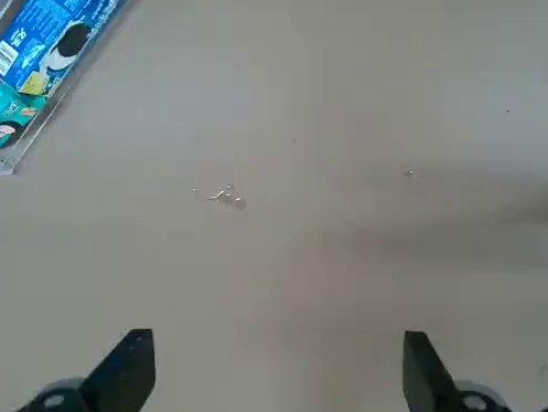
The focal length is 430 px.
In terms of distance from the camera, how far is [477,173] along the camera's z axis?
591mm

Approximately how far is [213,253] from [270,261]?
0.276 feet

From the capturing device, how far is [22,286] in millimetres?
656

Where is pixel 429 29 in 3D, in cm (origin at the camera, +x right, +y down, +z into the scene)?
(21.2, -24.1, 56.3)

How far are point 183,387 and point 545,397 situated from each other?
563 mm

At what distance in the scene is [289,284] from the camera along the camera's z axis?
2.081ft

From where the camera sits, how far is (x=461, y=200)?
599mm

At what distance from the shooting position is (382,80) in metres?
0.578

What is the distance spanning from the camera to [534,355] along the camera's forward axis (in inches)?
24.81

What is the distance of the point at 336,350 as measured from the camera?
647 millimetres

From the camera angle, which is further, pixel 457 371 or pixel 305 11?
pixel 457 371

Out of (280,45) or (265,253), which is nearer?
(280,45)

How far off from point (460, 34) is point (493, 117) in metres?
0.123

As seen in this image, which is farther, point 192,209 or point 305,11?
point 192,209

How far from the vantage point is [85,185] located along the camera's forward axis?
62.5cm

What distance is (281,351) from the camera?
65.3cm

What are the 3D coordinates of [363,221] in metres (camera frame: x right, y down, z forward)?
(0.129, 0.022, 0.612)

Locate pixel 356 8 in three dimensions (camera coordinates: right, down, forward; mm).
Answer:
(112, -266, 564)

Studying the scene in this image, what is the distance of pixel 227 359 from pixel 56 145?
39.7cm

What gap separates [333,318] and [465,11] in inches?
18.59

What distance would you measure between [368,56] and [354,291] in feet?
1.098
